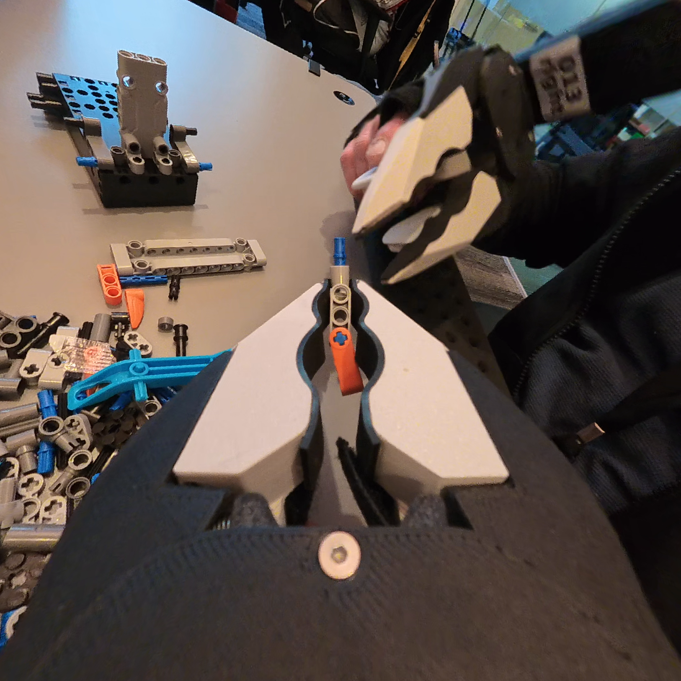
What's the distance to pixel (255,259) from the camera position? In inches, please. About 9.0in.
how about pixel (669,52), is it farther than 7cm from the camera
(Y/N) Y.
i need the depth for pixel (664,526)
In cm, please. About 19.2cm.
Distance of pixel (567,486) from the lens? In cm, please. About 6.4cm.
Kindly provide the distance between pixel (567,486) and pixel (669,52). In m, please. About 0.204m.
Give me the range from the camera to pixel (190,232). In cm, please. About 22.6cm.
